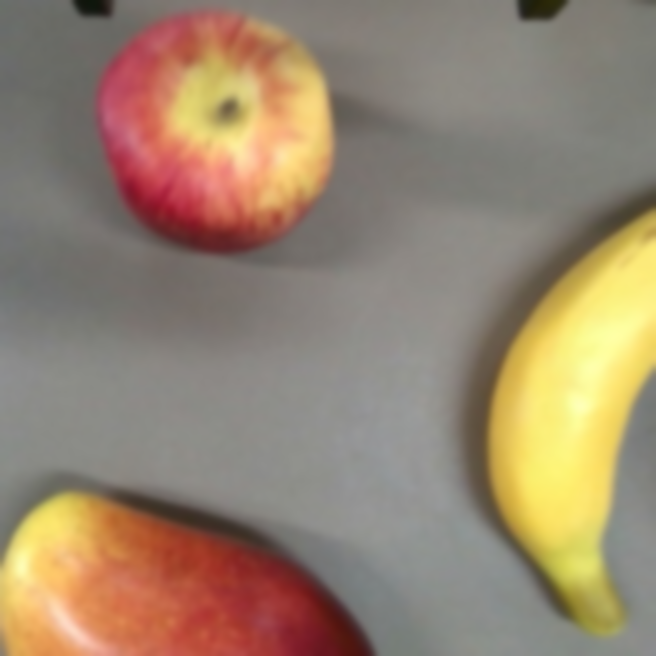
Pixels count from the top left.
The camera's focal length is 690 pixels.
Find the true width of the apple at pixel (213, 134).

~6.5cm.

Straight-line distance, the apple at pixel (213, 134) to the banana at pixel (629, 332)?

~14.0cm.

